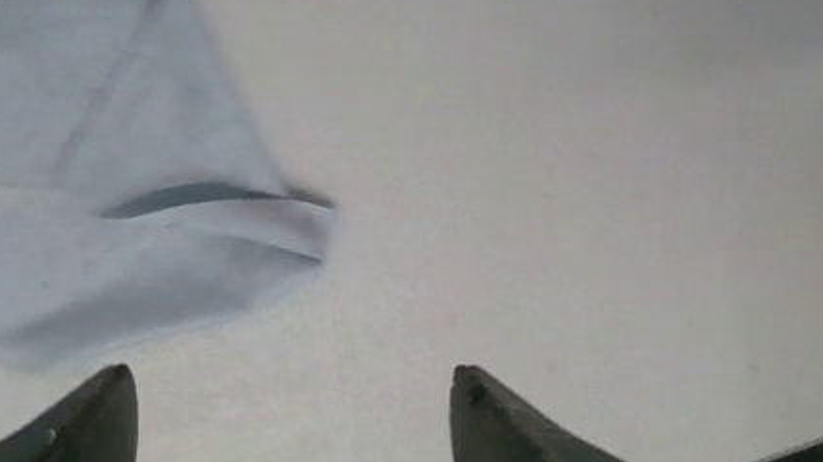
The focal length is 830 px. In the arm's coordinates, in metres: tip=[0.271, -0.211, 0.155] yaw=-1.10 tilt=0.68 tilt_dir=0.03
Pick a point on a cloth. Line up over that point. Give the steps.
Cloth: at (150, 231)
Going straight down, the gripper lands at: (157, 226)
Gap right in the image ~ -0.002 m
Gap up in the image ~ -0.002 m
Image right, in the arm's axes = (cos(yaw), sin(yaw)) = (cos(-1.10), sin(-1.10)) = (0.454, -0.891)
Image up, in the arm's axes = (-sin(yaw), cos(yaw)) = (0.891, 0.454)
Move = gap right * image right + gap up * image up = -0.002 * (0.454, -0.891) + (-0.002) * (0.891, 0.454) = (-0.003, 0.001) m
New position = tip + move = (0.271, -0.211) + (-0.003, 0.001) = (0.268, -0.210) m
Distance to move = sqrt((-0.003)**2 + 0.001**2) = 0.003 m
Already lined up (within 0.02 m)? 0.003 < 0.02, so yes
